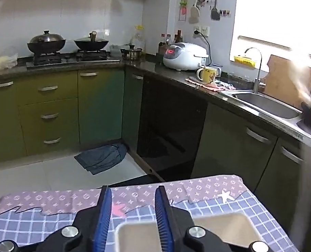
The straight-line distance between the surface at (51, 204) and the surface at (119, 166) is 1349 millimeters.
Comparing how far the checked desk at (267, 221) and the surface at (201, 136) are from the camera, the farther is the surface at (201, 136).
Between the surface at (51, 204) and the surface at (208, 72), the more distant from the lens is the surface at (208, 72).
